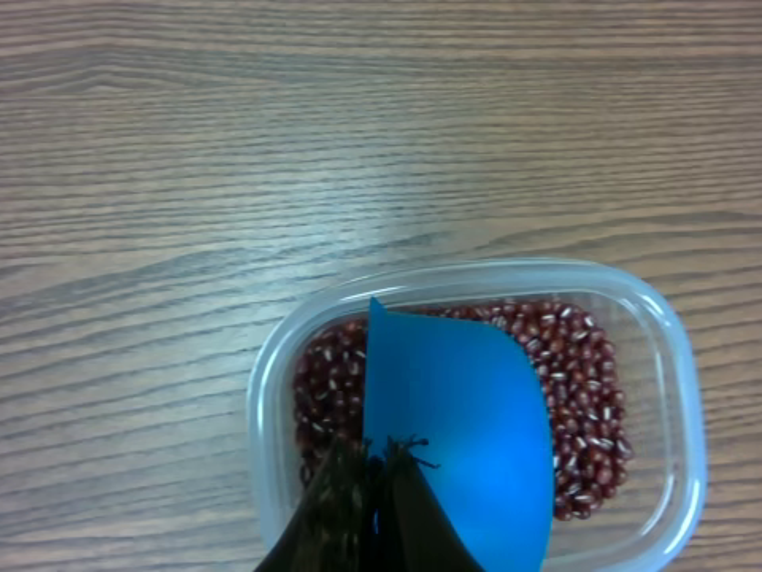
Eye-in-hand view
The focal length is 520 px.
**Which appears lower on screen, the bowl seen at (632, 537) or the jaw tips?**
The bowl seen at (632, 537) is lower in the picture.

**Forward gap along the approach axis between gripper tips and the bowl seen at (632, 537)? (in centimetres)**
6.2 centimetres more.

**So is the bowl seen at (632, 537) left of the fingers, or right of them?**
Right.

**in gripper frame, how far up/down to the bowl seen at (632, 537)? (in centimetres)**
It's 9.3 centimetres down in the gripper's frame.

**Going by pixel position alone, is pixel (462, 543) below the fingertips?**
Yes.

